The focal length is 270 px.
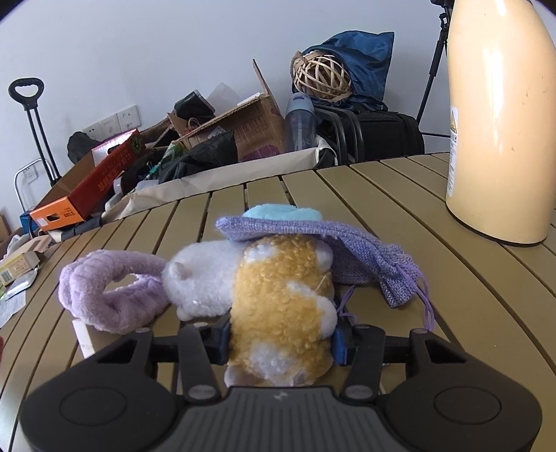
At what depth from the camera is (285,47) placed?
803mm

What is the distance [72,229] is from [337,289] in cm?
60.2

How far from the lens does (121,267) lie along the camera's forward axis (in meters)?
0.165

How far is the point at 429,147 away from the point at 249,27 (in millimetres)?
826

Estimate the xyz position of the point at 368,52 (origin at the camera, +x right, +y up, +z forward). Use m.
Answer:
(0.286, 0.572, 0.697)

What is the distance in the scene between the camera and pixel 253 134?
57.0 cm

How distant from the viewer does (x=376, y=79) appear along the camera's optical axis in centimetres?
71.0

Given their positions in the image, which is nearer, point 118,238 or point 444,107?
point 118,238

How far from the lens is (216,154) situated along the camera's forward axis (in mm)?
480

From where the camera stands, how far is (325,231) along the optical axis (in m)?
0.150

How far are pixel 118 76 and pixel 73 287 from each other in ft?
3.227

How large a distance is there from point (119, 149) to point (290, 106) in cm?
45.0

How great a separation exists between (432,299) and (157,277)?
0.213 m

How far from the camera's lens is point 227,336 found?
0.102 m

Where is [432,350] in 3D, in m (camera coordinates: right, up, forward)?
(0.053, -0.042, 0.073)

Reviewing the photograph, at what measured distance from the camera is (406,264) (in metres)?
0.156

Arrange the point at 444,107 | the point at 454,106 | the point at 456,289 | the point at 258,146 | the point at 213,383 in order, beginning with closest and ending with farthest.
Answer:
1. the point at 213,383
2. the point at 456,289
3. the point at 454,106
4. the point at 258,146
5. the point at 444,107

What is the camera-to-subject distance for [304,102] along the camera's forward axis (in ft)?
1.936

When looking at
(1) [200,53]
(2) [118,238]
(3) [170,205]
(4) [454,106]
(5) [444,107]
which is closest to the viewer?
(4) [454,106]

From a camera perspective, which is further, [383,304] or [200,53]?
[200,53]

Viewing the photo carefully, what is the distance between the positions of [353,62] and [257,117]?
1.320ft

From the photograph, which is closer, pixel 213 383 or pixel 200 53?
pixel 213 383

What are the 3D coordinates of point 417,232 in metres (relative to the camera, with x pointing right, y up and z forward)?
(0.136, -0.004, 0.235)
